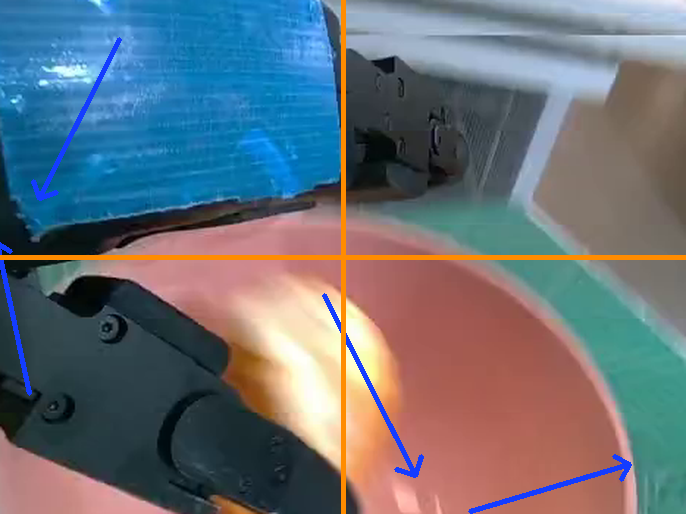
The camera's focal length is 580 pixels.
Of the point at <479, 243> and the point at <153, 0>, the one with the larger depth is the point at <479, 243>.
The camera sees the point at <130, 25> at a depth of 61 mm.
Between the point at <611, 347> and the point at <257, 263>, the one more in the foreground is the point at <257, 263>.
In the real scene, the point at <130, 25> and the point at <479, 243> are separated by 386 mm, point to point.
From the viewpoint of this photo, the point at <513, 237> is 438 mm away.
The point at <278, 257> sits 245 mm from the camera.
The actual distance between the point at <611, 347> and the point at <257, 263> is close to 235 mm.
